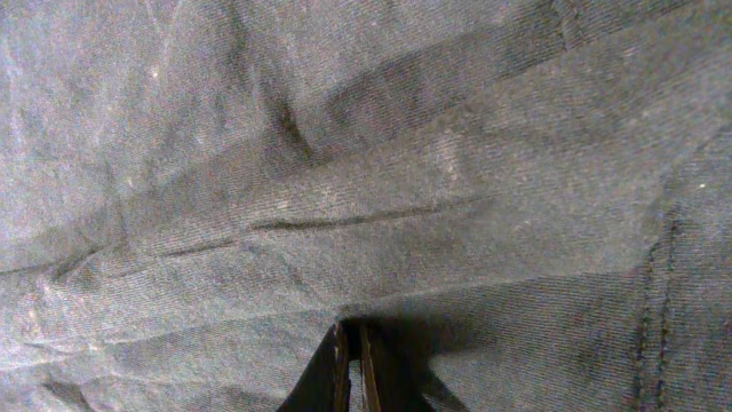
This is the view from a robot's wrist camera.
What's the as-the-crow-flies distance from the point at (150, 113) to the point at (693, 353), in inches?
Answer: 5.5 inches
How far does the camera sit from the point at (512, 393), in inches?
Answer: 3.3 inches
Which is further into the scene, the point at (204, 24) or the point at (151, 389)?
Answer: the point at (151, 389)
camera to the point at (102, 169) distance pls
Measure in inches.
Answer: 4.6 inches
How do the point at (442, 279) and the point at (150, 113) compare, which is closer to the camera?
Answer: the point at (442, 279)
what depth is the point at (693, 353) at
Measure in inches.
Answer: 2.8 inches
